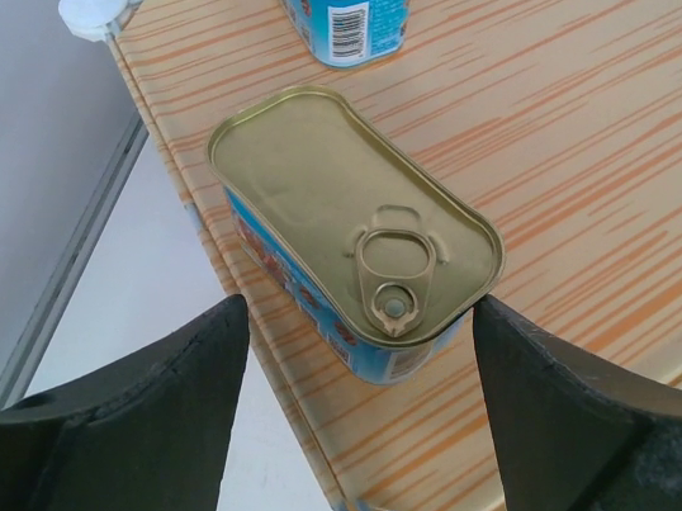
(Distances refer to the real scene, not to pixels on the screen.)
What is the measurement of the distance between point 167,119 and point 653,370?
0.227 metres

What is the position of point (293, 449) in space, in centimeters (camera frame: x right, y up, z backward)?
(-4.3, -17.7, -45.5)

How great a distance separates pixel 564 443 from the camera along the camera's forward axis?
81 millimetres

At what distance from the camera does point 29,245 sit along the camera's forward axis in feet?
1.810

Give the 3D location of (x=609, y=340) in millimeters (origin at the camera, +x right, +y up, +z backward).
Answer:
(99, -31, -176)

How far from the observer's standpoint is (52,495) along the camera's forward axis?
61 millimetres

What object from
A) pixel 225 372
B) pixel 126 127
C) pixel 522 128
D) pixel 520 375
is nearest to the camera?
pixel 520 375

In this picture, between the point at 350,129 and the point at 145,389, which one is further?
the point at 350,129

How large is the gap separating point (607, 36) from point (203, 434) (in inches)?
10.65

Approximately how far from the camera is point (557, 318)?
181 millimetres

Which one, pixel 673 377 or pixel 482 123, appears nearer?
pixel 673 377

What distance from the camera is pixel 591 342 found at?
6.92 inches

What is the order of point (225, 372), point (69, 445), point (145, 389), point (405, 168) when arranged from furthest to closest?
point (405, 168), point (225, 372), point (145, 389), point (69, 445)

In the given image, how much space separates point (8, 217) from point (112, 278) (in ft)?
0.382

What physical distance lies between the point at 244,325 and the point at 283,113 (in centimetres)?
7.4

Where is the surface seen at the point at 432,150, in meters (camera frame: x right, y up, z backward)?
(0.042, 0.048, -0.221)

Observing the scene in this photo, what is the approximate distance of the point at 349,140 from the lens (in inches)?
6.55

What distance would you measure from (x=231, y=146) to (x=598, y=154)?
0.530 ft

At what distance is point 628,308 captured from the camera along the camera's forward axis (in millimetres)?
181

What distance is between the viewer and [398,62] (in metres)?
0.248

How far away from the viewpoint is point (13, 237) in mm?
529

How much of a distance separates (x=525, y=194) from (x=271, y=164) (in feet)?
0.366

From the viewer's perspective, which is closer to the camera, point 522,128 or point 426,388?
point 426,388
